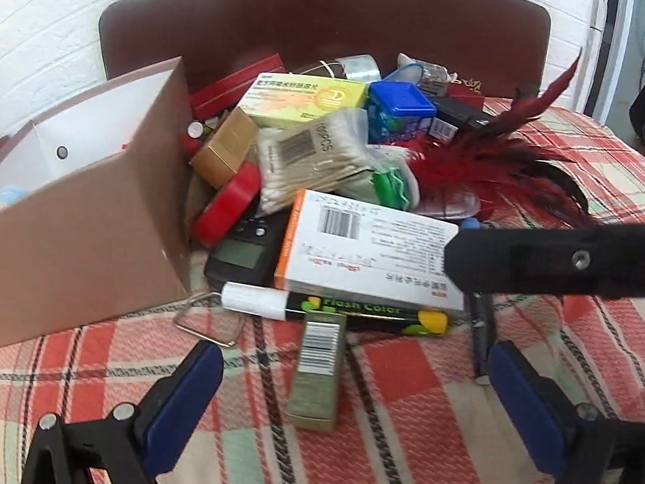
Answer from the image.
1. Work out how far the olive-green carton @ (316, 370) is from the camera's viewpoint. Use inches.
5.8 inches
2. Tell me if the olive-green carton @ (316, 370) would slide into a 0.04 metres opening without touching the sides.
yes
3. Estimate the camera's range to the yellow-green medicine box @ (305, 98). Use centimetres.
27.0 centimetres
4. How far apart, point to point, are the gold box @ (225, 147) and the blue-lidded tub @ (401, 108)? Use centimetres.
15.9 centimetres
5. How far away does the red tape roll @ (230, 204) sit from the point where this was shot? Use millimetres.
203 millimetres
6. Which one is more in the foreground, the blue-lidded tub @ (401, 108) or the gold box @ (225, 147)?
the gold box
